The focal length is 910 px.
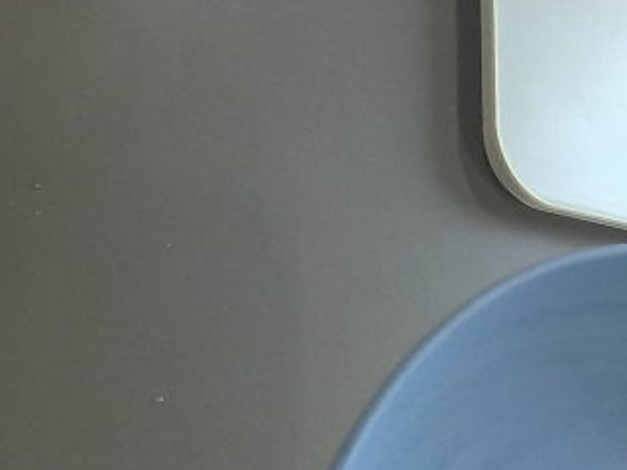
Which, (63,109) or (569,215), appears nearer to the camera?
(63,109)

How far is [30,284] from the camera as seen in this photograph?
11.73 inches

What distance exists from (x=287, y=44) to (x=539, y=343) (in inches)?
8.38

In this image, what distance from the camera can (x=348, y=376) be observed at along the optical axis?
0.37 meters

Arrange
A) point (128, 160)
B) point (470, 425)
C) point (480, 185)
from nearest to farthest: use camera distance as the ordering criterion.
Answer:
point (470, 425)
point (128, 160)
point (480, 185)

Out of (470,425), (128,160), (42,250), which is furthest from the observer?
(128,160)

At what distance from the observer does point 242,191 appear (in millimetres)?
356

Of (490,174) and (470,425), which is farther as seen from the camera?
(490,174)

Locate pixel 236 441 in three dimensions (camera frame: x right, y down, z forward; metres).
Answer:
(-0.028, 0.076, 0.331)

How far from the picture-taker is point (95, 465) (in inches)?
11.71

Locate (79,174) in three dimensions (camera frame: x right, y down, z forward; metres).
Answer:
(-0.082, -0.022, 0.317)

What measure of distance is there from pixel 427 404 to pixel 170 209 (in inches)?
6.64

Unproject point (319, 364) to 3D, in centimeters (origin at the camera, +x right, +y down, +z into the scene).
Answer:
(0.2, 5.1, 35.9)

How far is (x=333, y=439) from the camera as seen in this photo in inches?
13.99

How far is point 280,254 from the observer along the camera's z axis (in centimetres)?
35.9

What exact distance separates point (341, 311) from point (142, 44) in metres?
0.13

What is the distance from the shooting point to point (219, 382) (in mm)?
332

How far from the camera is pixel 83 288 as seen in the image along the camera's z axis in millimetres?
309

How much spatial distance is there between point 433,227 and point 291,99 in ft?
0.28

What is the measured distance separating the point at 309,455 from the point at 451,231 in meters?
0.12

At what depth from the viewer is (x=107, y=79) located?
1.088 feet

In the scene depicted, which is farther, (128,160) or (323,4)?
(323,4)

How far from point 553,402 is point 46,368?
166 millimetres
